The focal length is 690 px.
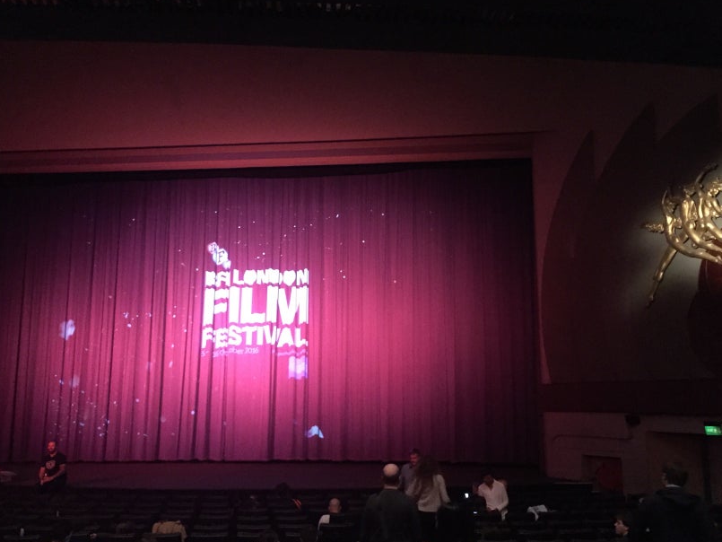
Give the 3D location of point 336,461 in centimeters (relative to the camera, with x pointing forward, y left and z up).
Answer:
(1384, 48, -382)

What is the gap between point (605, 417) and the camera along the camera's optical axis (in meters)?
10.6

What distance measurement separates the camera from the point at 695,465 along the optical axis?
9416mm

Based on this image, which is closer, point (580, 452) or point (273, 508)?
point (273, 508)

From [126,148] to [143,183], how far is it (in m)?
1.66

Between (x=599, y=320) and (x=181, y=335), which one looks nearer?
(x=599, y=320)

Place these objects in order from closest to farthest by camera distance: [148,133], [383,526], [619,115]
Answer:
[383,526] → [619,115] → [148,133]

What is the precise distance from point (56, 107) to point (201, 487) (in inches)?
275

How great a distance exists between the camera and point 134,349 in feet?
48.4

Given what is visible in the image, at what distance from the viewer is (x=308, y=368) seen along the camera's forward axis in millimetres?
14343

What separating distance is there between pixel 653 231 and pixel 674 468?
696 cm

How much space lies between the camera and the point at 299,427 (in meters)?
14.1

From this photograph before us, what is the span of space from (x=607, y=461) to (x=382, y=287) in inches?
222

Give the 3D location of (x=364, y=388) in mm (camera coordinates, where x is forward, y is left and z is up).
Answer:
(14079, -74, -2381)

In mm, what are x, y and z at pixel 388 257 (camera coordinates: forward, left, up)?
(14495, -581, 271)

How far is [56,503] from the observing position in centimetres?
795

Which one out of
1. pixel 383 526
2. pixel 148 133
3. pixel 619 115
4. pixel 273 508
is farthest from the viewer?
pixel 148 133

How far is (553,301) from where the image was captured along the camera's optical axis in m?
12.2

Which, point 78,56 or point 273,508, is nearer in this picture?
point 273,508

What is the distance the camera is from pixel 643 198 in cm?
1006

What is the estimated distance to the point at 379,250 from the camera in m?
14.6

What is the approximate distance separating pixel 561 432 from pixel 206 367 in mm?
7245

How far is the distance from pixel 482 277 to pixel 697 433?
5.69 meters
